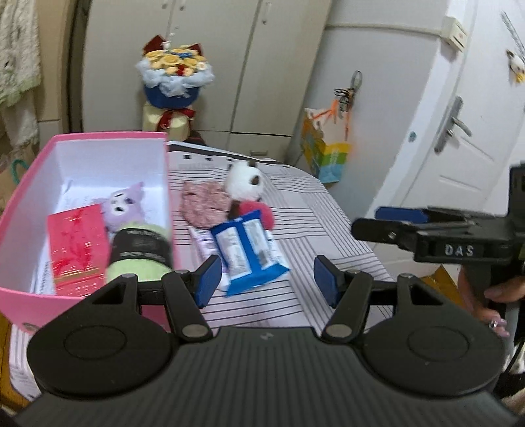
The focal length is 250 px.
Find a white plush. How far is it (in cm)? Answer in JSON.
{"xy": [243, 184], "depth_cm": 40.8}
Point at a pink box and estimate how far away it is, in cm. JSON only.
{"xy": [79, 168], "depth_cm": 32.6}
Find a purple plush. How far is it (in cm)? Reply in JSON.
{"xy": [123, 208], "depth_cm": 30.5}
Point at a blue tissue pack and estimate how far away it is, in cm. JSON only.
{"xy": [241, 240], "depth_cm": 33.5}
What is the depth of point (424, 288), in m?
0.075
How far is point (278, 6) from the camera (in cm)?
80.7
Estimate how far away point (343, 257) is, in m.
0.409
